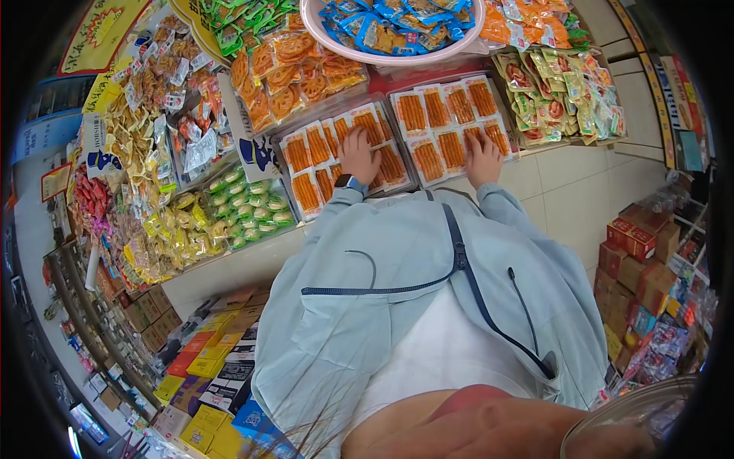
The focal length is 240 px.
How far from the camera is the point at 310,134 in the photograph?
21.33 inches

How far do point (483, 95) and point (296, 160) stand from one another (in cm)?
50.5

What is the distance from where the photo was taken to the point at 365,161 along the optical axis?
20.10 inches

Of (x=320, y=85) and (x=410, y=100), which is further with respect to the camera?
(x=410, y=100)

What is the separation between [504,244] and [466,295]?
0.312 feet

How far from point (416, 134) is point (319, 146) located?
0.237 meters

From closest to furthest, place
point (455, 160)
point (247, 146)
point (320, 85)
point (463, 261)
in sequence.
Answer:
1. point (463, 261)
2. point (320, 85)
3. point (247, 146)
4. point (455, 160)

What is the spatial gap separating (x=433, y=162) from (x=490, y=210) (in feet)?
0.582

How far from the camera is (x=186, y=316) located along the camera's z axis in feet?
6.586

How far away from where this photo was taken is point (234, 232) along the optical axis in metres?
0.662

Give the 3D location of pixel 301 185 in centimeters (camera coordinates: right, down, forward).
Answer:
(-15.6, -12.3, 56.1)

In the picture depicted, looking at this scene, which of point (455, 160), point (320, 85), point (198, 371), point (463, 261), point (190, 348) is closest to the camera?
point (463, 261)

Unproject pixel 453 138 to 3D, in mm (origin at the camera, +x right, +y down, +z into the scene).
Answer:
(219, -238, 520)

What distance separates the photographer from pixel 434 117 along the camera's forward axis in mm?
502

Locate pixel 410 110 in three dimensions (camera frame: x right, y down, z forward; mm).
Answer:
(108, -291, 492)

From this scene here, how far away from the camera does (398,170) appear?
572 millimetres

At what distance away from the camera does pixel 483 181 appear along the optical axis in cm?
51.1

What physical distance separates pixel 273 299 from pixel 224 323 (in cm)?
137.6

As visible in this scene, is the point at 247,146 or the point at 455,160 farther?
the point at 455,160

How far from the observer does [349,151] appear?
51.8cm

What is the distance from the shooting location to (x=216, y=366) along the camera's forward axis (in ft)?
2.658

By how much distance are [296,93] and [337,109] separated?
148 mm

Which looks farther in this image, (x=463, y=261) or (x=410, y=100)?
(x=410, y=100)
